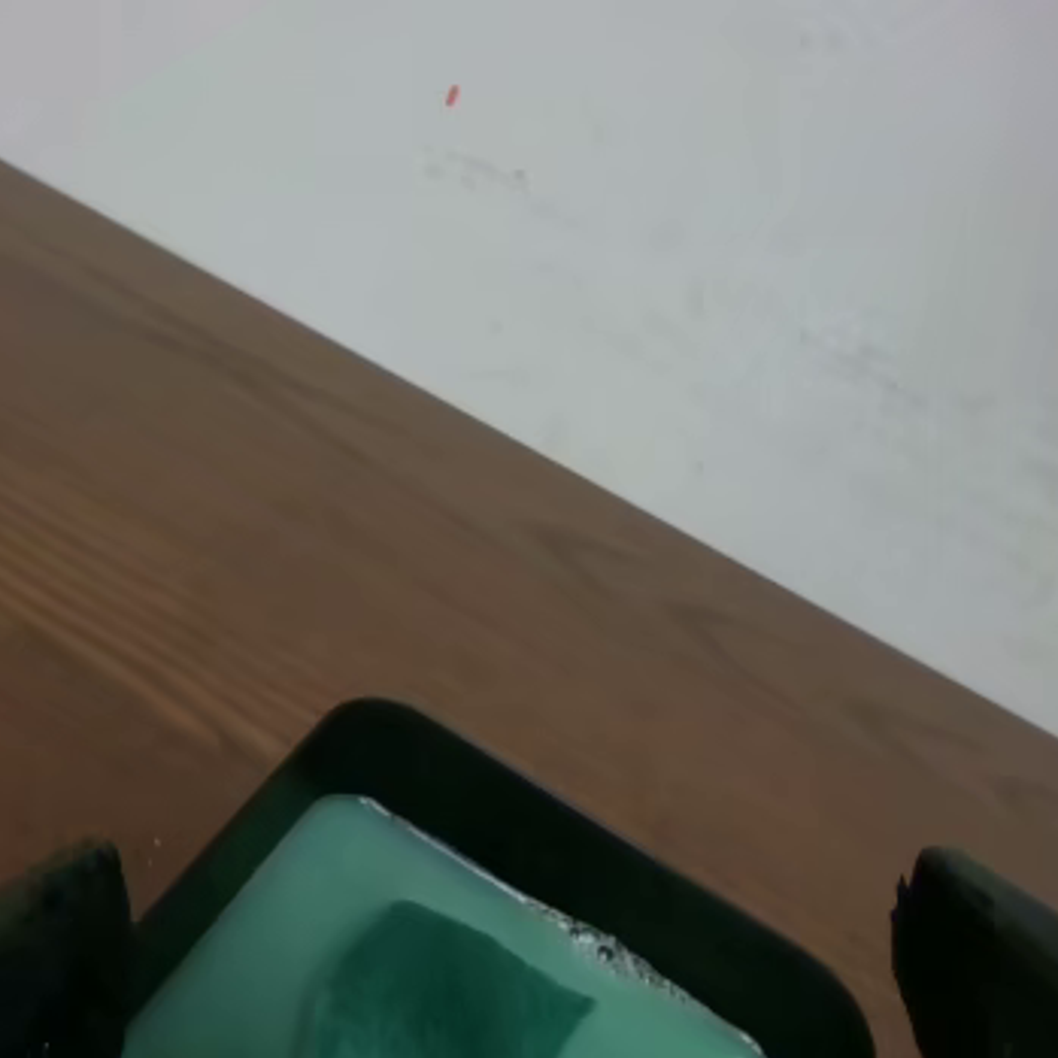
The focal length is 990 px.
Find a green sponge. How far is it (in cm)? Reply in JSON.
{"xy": [438, 1017], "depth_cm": 24.0}
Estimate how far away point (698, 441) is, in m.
0.602
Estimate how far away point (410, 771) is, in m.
0.314
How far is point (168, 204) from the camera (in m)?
0.621
